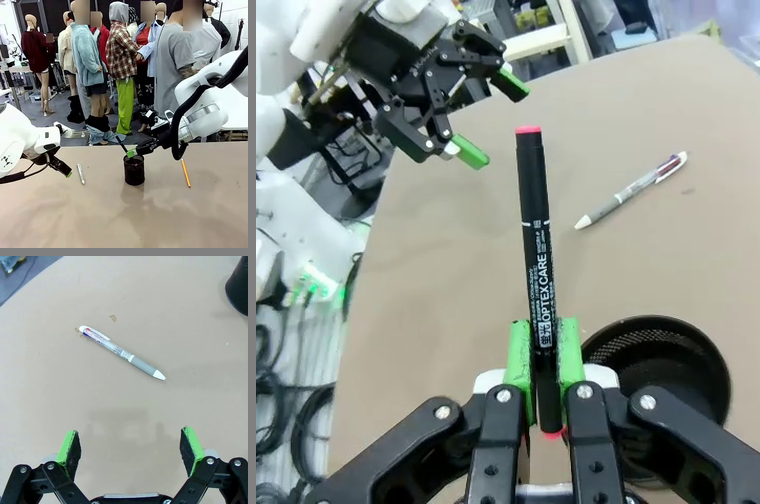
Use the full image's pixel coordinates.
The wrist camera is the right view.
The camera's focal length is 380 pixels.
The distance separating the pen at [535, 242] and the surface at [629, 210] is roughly 10.0 inches.
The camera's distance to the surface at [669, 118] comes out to 16.2 inches.
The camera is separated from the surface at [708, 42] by 19.2 inches.
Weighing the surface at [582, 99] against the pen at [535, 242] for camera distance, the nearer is the pen at [535, 242].
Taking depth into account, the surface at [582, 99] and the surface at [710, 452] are 20.4 inches apart.
